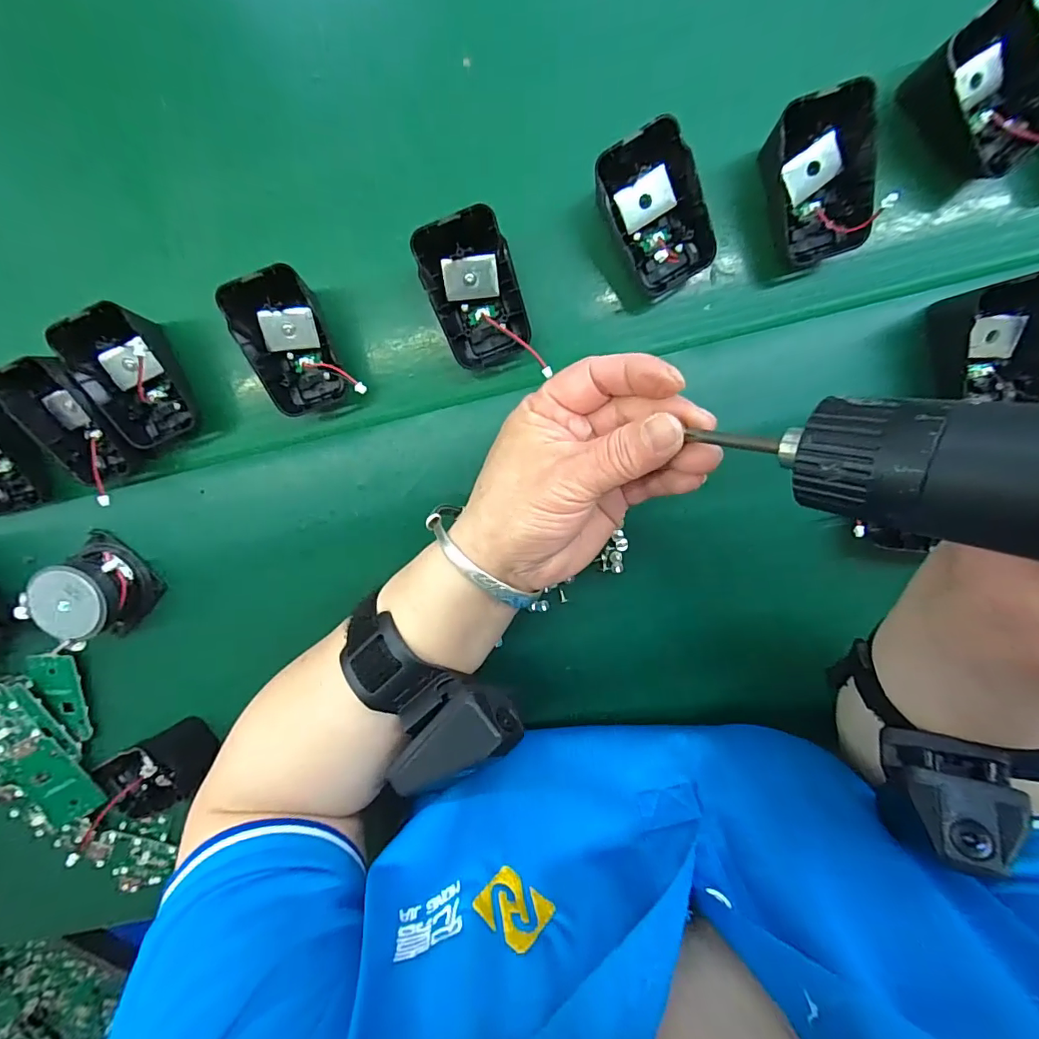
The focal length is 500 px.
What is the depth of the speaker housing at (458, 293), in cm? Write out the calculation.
Endpoints: (445, 217), (506, 363)
Actual size: about 8.2 cm
Apparent size = sqrt((506 - 445)^2 + (363 - 217)^2) = 158 px
Distance from the camera = focal length * actual size / apparent size = 500 * 8.2 / 158 = 25.9 cm
